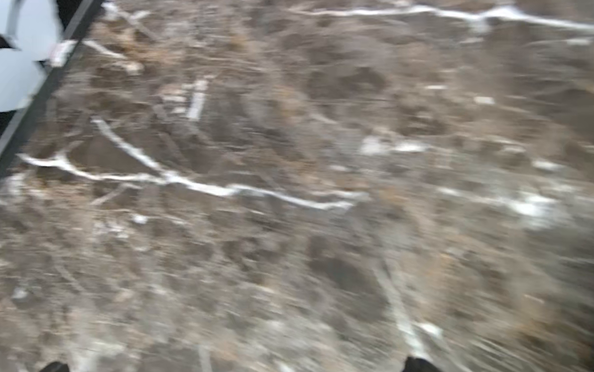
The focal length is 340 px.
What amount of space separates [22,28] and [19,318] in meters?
0.26

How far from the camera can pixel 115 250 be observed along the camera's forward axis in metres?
0.24

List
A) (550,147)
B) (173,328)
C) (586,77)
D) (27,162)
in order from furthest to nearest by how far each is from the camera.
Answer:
(586,77) > (550,147) > (27,162) > (173,328)

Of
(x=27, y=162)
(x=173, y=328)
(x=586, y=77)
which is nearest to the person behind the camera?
(x=173, y=328)

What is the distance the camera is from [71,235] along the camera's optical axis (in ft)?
0.79

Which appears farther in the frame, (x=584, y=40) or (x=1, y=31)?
(x=584, y=40)

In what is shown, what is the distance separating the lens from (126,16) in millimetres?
303

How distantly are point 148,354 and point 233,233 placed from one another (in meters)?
0.10

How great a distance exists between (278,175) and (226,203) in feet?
0.15

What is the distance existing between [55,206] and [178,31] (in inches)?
7.22

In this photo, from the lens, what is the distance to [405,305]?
0.25 meters

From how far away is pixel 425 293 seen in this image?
10.12 inches

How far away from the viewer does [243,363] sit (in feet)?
0.76

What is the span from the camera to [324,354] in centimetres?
23.8

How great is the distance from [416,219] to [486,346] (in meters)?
0.09

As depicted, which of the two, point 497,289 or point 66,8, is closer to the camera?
point 497,289

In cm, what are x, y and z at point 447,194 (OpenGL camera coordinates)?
(10.7, -0.6, -28.0)

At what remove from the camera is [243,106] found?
28.6 centimetres

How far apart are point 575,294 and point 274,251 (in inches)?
7.86

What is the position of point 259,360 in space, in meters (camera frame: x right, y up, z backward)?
(-0.028, -0.112, -0.232)

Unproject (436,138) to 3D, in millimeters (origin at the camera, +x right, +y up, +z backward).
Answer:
(105, 35, -292)

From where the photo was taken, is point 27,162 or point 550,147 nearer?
point 27,162

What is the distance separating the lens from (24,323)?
0.22 m
